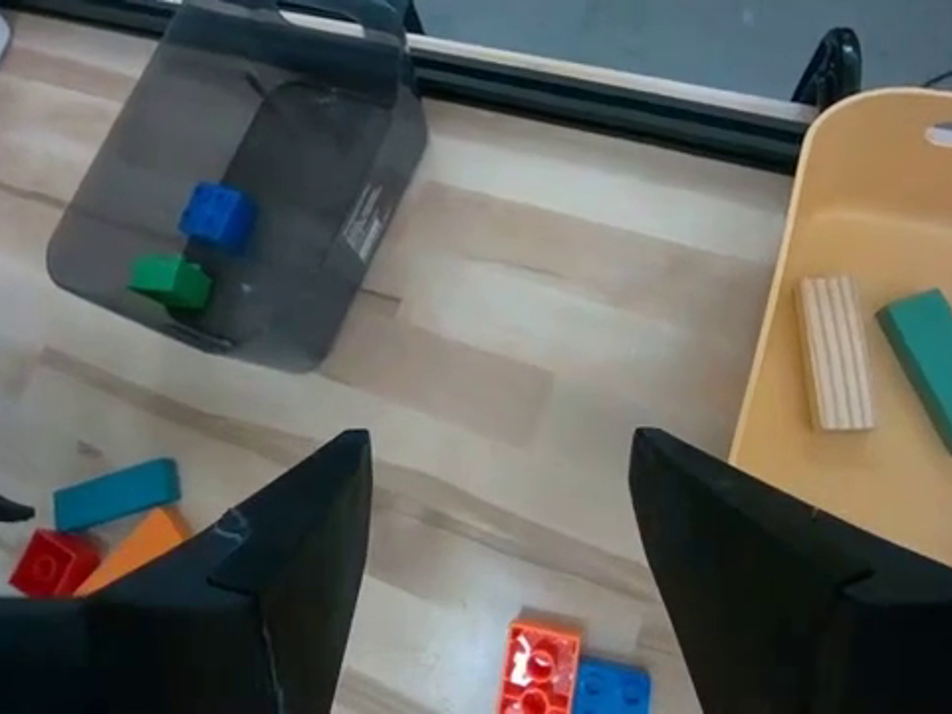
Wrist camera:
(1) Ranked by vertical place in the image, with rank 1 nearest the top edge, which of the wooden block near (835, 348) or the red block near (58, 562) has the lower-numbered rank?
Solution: the wooden block
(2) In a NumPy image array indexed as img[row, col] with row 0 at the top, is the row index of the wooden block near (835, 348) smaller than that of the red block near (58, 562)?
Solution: yes
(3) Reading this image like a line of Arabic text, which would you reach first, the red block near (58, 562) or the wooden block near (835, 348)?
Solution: the wooden block
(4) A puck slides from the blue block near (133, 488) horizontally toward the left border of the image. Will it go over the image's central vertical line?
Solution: no
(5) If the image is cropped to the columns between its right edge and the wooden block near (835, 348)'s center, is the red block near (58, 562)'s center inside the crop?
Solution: no
